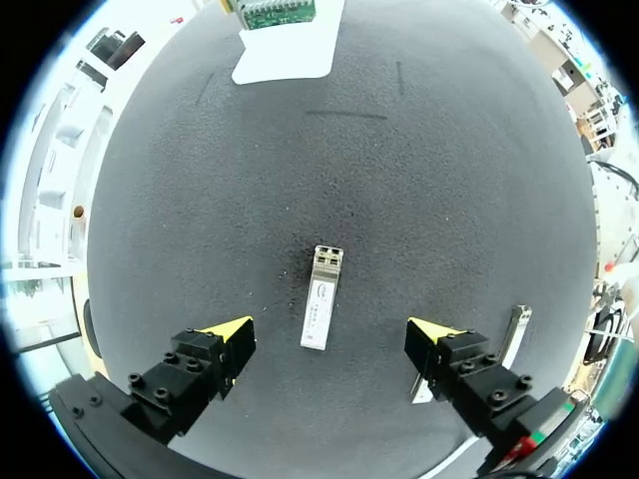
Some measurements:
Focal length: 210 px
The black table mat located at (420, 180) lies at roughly 4.5 inches from the camera.
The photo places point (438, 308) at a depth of 4.4 inches.
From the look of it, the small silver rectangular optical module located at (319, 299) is 4.2 inches from the camera.
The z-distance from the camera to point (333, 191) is 4.6 inches.
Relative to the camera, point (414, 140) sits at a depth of 4.5 inches.
